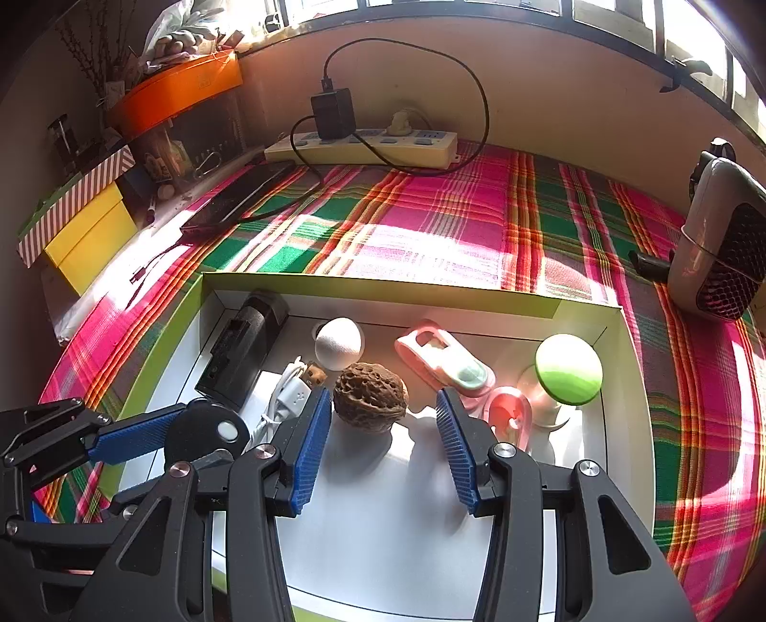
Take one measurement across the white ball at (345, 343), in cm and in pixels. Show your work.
True span ≈ 2.4 cm
Edge pixels: (314, 348), (364, 341)
Span in pixels = sqrt((364 - 314)^2 + (348 - 341)^2) = 50 px
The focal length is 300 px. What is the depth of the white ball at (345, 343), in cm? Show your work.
Distance from the camera = focal length * true span / span in pixels = 300 * 2.4 / 50 = 14.4 cm
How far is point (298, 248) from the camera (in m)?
0.22
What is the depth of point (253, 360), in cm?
14.4
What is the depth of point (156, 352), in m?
0.13
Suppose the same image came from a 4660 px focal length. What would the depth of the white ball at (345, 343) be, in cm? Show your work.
Distance from the camera = focal length * true span / span in pixels = 4660 * 2.4 / 50 = 223.7 cm
